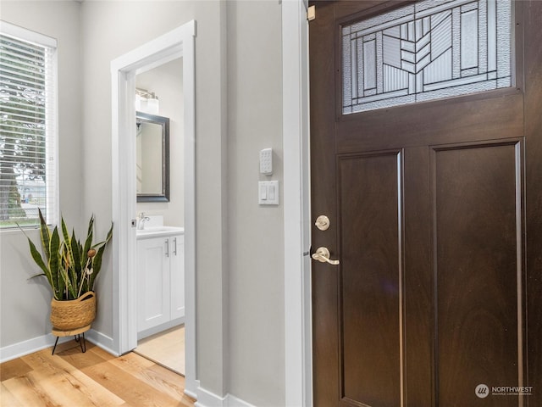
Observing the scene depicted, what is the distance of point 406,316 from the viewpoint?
125 centimetres

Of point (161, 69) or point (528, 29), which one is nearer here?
point (528, 29)

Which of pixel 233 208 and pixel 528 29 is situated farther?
pixel 233 208

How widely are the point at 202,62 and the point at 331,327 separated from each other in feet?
5.03

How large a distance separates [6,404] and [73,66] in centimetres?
243

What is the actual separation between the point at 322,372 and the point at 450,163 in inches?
42.2

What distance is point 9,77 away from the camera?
2316mm

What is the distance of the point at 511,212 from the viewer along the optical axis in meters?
1.06

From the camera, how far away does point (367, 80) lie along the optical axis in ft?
4.42

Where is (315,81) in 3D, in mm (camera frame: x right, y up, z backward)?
(208, 569, -1464)

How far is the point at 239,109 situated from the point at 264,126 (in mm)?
200

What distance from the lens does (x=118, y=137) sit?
2.32 metres

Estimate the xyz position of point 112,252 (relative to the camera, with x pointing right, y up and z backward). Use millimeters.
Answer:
(-1211, -371, -2385)

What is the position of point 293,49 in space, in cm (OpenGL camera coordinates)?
(10, 71, -145)

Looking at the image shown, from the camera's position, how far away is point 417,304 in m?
1.22

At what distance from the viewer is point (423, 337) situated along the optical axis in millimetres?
1212

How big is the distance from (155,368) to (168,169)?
1.83 meters

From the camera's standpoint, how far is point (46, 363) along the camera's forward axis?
2199mm

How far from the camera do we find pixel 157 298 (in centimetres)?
266

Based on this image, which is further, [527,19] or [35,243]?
[35,243]

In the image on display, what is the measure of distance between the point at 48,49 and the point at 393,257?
117 inches

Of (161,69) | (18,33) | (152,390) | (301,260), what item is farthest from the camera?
(161,69)

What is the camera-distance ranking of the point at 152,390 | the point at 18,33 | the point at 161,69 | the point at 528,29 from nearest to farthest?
the point at 528,29 < the point at 152,390 < the point at 18,33 < the point at 161,69
